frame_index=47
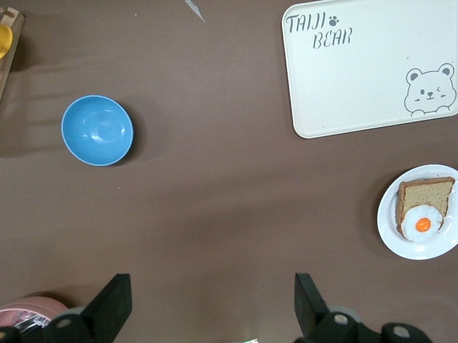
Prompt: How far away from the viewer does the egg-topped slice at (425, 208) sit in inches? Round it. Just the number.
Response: 24

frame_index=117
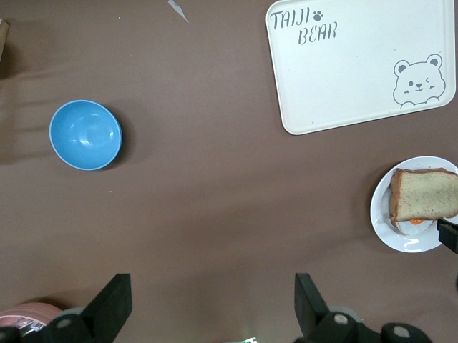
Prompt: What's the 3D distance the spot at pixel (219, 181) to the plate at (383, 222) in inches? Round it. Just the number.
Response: 15

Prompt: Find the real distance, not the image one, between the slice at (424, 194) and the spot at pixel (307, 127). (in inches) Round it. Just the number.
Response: 11

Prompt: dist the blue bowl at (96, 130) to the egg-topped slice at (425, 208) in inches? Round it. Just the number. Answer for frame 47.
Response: 28

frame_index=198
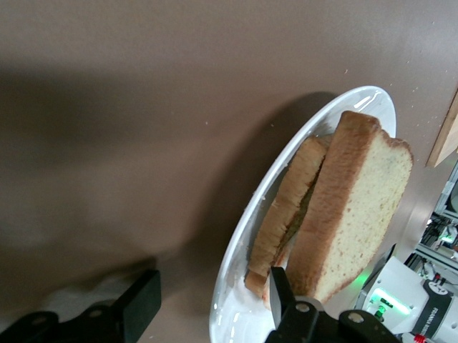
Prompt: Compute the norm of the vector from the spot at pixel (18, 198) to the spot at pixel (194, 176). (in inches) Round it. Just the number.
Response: 3

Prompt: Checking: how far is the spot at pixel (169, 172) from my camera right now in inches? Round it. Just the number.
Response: 5

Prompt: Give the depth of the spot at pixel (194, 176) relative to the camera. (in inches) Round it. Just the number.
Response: 6

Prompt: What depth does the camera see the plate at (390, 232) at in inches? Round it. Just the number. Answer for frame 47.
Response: 25

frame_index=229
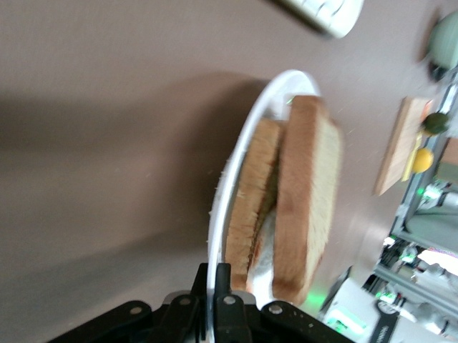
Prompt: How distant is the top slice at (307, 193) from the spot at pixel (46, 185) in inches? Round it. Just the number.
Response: 5

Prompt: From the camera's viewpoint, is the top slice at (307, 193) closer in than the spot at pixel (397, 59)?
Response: yes

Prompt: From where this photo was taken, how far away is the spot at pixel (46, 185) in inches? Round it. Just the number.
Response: 5

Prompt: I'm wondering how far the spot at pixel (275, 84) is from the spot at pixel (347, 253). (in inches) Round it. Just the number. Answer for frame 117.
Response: 17

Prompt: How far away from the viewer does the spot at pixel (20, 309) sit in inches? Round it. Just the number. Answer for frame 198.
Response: 4

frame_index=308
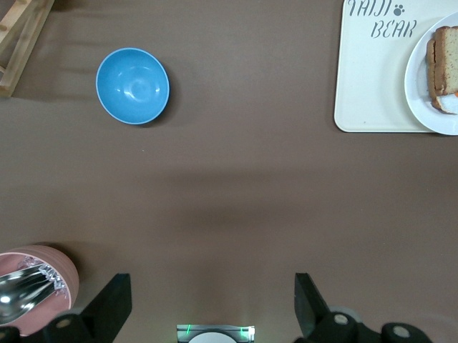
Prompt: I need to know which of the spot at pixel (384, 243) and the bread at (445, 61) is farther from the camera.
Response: spot at pixel (384, 243)

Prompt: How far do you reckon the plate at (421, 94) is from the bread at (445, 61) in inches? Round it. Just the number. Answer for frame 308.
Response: 3

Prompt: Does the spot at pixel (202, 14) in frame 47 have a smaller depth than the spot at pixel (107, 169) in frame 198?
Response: no

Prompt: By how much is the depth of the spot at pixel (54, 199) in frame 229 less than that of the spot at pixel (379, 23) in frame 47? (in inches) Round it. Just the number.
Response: 17

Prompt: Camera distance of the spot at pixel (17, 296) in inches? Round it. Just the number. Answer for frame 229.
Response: 5

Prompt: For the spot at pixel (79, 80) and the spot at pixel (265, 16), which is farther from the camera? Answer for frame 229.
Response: spot at pixel (265, 16)

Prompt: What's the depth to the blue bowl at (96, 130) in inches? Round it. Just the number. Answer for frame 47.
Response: 22

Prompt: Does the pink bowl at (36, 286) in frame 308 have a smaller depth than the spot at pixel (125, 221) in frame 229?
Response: no

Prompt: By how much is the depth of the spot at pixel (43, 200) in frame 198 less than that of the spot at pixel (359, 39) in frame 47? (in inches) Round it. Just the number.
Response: 18

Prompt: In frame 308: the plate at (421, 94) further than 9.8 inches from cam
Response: yes

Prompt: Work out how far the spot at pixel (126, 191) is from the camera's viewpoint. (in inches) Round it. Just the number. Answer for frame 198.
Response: 5

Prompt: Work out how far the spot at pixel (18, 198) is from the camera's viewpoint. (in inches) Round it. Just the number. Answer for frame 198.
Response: 4

